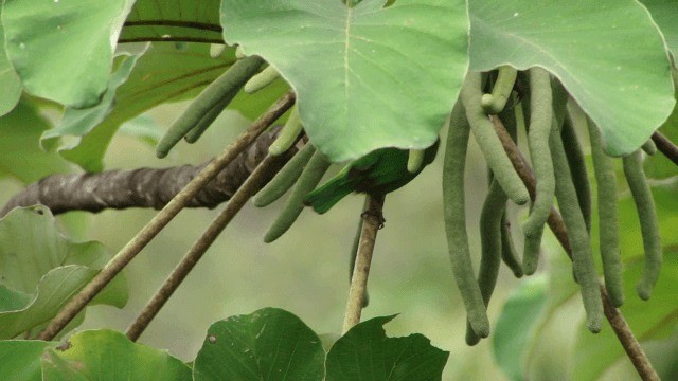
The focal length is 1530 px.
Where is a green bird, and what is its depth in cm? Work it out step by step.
Pixel: (369, 177)
Endpoints: (304, 202), (436, 149)
Apparent size = sqrt((436 - 304)^2 + (202 - 149)^2) = 142 px
True size: about 12.8 cm
Distance from the camera = focal length * true size / apparent size = 1530 * 12.8 / 142 = 137.9 cm
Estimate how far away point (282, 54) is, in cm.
110.5
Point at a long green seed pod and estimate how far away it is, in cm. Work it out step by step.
Pixel: (460, 221)
Endpoints: (458, 101), (479, 336)
Apparent size = sqrt((479 - 458)^2 + (336 - 101)^2) = 236 px
True size: about 19.3 cm
Distance from the camera = focal length * true size / apparent size = 1530 * 19.3 / 236 = 125.1 cm
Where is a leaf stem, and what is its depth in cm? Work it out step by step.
Pixel: (164, 219)
Endpoints: (37, 338), (291, 92)
Apparent size = sqrt((291 - 37)^2 + (338 - 92)^2) = 354 px
True size: about 31.3 cm
Distance from the camera = focal length * true size / apparent size = 1530 * 31.3 / 354 = 135.3 cm
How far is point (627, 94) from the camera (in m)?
1.128
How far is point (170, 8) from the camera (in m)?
1.552
